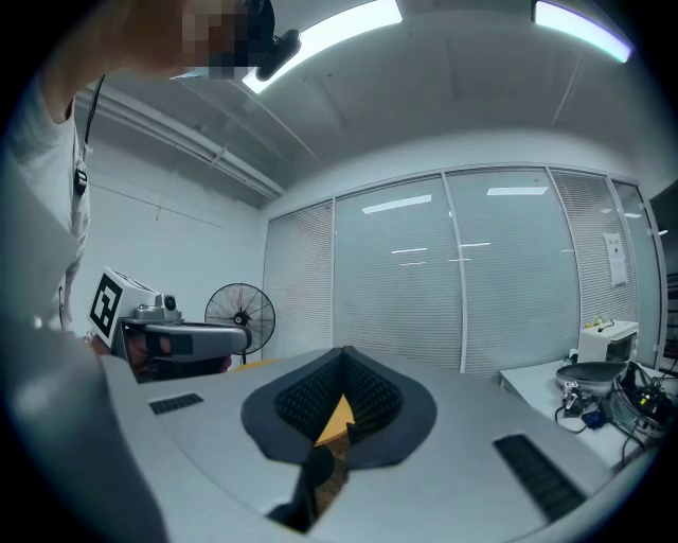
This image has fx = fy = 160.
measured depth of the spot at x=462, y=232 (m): 1.055
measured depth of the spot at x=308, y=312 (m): 1.586
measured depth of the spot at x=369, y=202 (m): 1.456
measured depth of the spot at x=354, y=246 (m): 1.460
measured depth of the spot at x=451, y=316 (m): 1.020
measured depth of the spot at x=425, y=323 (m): 1.101
